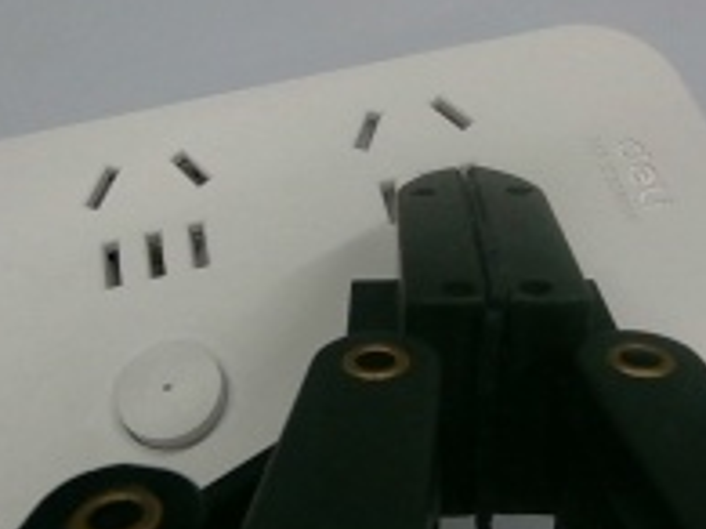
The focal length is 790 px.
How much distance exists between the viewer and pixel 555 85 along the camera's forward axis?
129 millimetres

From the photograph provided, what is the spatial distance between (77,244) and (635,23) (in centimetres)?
13.1

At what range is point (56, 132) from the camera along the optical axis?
13.0 cm

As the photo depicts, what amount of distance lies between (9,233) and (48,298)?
14mm

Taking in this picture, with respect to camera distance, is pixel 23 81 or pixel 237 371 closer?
pixel 237 371

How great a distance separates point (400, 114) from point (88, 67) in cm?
8.9

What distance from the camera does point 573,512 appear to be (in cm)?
7.9

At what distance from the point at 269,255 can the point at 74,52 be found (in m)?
0.098

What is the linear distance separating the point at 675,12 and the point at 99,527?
0.552 ft

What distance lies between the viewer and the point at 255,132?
128 millimetres

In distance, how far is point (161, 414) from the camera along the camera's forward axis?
10.4 cm

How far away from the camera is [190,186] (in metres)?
0.123

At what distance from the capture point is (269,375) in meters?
0.107

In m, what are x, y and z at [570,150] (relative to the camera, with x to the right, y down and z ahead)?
(0.034, -0.018, 0.122)

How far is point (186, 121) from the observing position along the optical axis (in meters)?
0.130

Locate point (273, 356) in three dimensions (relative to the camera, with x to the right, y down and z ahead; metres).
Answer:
(-0.011, 0.013, 0.108)

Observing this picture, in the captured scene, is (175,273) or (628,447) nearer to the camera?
(628,447)

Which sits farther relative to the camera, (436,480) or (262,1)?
(262,1)

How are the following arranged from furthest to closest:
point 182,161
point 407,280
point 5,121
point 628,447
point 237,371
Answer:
point 5,121, point 182,161, point 237,371, point 407,280, point 628,447

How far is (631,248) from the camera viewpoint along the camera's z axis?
113mm

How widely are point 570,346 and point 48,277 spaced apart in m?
0.076

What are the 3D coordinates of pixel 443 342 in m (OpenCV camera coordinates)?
(0.010, 0.008, 0.082)

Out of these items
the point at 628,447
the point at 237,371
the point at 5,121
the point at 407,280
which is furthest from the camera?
the point at 5,121
